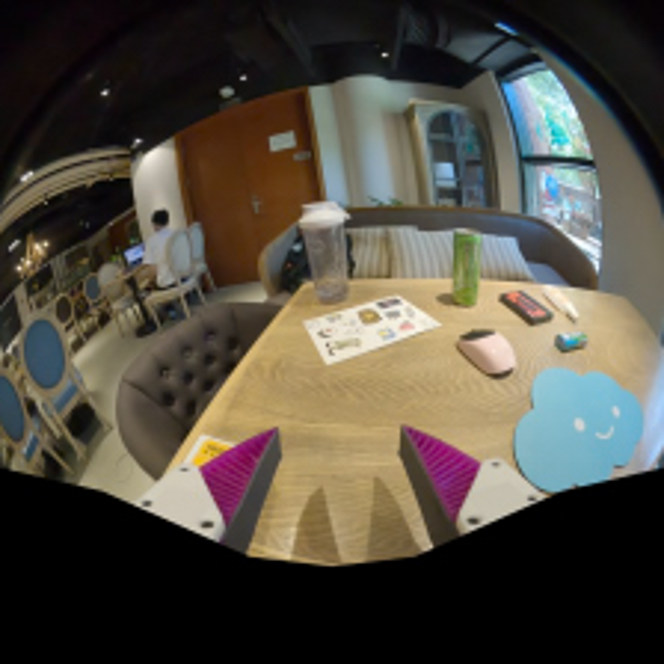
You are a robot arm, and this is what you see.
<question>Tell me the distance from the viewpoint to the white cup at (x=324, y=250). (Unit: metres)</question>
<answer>0.504 metres</answer>
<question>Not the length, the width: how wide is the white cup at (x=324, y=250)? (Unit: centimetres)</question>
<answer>7.9 centimetres</answer>
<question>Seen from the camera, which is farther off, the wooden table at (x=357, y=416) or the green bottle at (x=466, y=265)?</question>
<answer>the green bottle</answer>
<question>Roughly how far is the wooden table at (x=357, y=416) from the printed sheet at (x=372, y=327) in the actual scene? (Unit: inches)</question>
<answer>8.0 inches</answer>
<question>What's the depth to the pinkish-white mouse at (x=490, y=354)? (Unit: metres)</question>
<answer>0.313 metres</answer>
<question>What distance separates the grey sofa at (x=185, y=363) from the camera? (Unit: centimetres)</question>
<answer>64.2 centimetres</answer>
